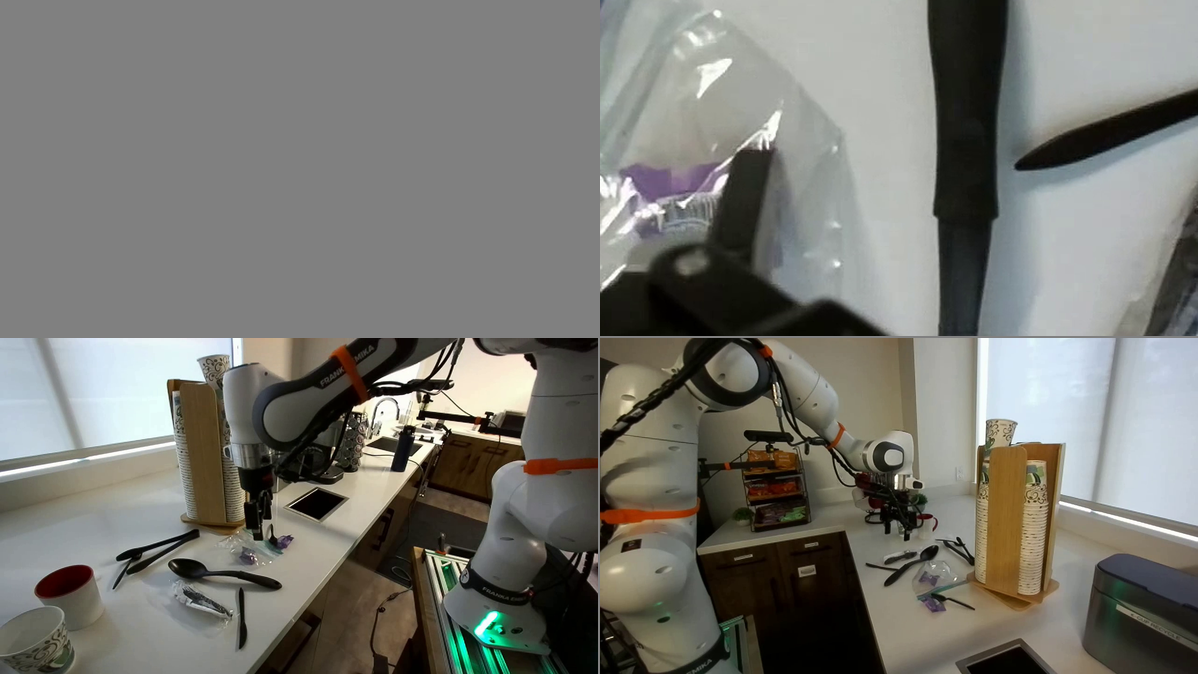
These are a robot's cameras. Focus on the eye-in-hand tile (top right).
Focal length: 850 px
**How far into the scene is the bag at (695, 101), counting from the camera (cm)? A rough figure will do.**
about 32 cm

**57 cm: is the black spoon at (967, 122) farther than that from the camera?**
no

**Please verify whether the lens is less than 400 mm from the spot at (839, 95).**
yes

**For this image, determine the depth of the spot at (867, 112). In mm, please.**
about 330 mm

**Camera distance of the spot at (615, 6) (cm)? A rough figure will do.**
about 31 cm

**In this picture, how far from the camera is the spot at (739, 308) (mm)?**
about 106 mm

